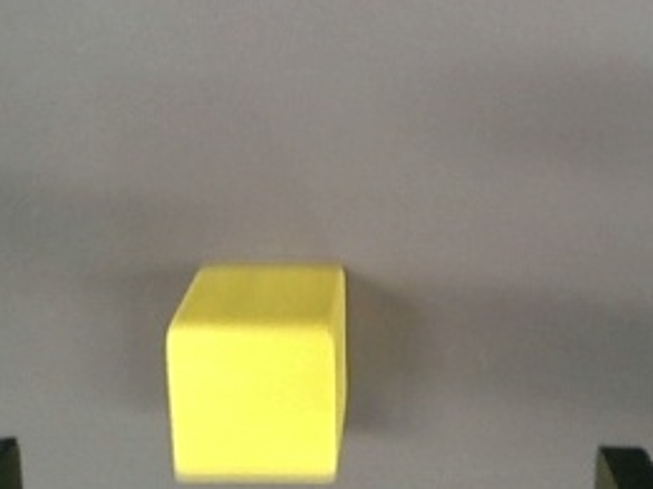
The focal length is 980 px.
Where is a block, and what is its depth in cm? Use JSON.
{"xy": [255, 374], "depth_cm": 28.4}
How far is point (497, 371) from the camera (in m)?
0.335
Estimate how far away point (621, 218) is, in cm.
32.1
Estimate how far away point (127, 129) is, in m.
0.319
